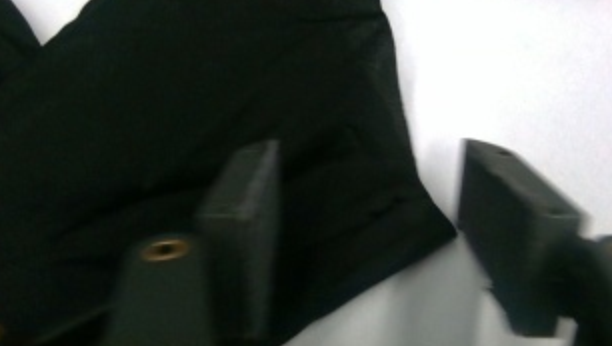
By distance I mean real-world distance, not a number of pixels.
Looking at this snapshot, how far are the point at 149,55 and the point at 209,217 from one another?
0.083m

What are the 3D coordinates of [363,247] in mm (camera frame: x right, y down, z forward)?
(12, 15, 91)

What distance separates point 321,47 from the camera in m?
0.129

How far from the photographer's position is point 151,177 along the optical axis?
0.111m

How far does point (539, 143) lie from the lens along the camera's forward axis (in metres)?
0.114

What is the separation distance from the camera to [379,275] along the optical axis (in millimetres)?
91

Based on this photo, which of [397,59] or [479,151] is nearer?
[479,151]

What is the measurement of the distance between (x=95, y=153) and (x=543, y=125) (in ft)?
0.394

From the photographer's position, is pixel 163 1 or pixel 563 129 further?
pixel 163 1

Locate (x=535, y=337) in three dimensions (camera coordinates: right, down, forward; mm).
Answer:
(38, 27, 71)

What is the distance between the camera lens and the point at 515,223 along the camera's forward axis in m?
0.071

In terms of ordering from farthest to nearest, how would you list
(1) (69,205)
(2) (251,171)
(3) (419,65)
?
(3) (419,65) > (1) (69,205) > (2) (251,171)

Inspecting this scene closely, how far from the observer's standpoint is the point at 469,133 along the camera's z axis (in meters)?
0.117

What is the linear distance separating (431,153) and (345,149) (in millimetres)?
22

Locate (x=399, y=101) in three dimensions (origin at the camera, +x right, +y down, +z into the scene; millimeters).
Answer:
(25, -19, 113)

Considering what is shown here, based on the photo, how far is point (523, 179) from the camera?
7.5 centimetres

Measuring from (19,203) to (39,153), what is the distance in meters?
0.014

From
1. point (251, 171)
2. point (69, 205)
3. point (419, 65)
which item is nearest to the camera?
point (251, 171)

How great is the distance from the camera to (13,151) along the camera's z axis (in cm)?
11.3

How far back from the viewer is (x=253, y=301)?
7.3 cm

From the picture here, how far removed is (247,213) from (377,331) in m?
0.046

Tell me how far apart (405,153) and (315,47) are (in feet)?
0.156

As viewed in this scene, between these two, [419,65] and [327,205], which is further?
[419,65]
